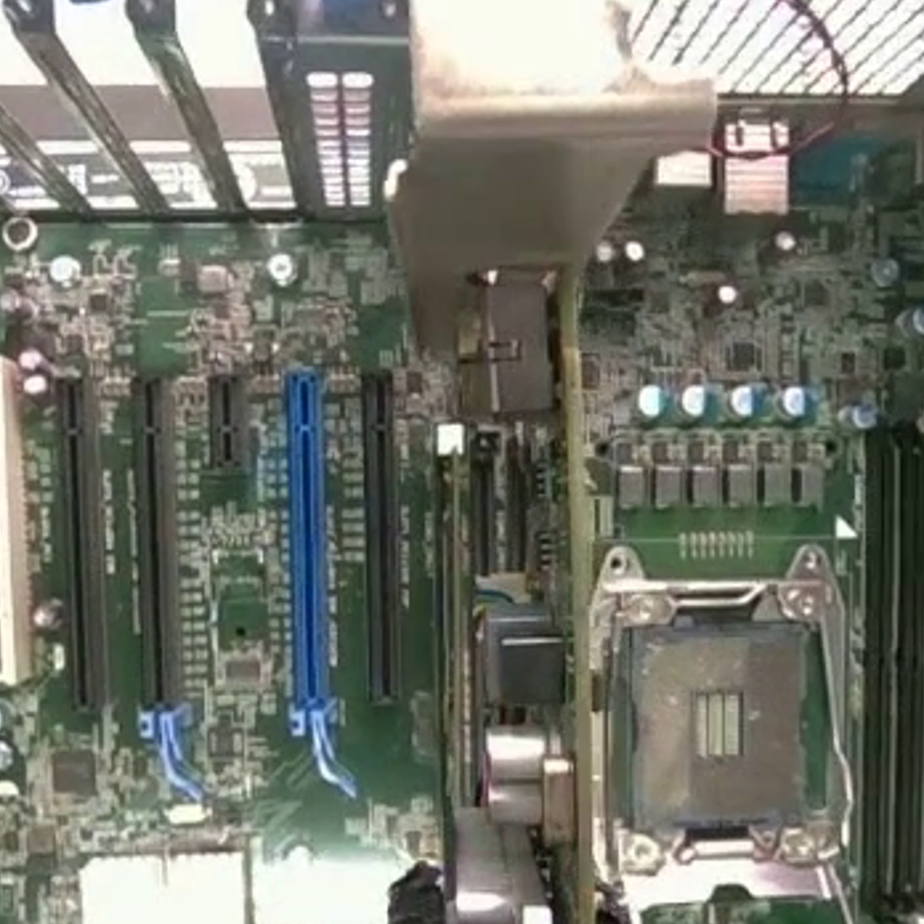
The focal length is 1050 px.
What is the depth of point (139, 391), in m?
0.278
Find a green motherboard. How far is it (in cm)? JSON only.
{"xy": [213, 322], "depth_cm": 28.5}
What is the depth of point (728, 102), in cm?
25.7
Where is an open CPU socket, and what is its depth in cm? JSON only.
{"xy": [715, 734], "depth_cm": 30.1}
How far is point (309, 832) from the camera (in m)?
0.295
